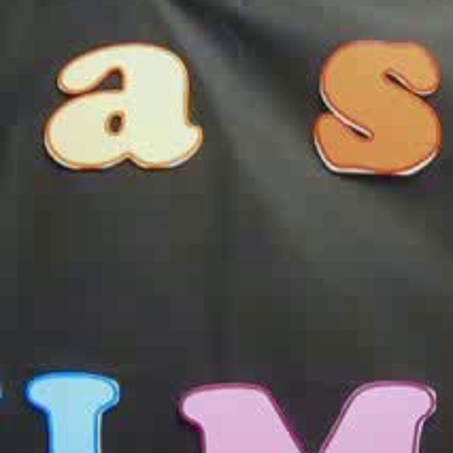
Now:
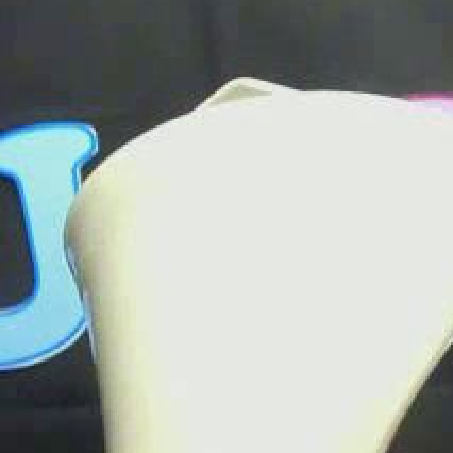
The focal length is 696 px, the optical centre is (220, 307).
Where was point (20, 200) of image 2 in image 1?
[48, 431]
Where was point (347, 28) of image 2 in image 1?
[334, 313]
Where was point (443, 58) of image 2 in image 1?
[410, 341]
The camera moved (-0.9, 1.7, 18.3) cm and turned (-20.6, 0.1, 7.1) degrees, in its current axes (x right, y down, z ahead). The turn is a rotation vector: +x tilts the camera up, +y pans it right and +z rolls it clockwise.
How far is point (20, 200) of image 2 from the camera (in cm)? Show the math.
Match in image 1: (48, 431)
Lens distortion: too large to triangulate
Depth ≈ 80.3 cm
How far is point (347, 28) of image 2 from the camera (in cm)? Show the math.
Match in image 1: (334, 313)
Lens distortion: too large to triangulate
Depth ≈ 76.3 cm
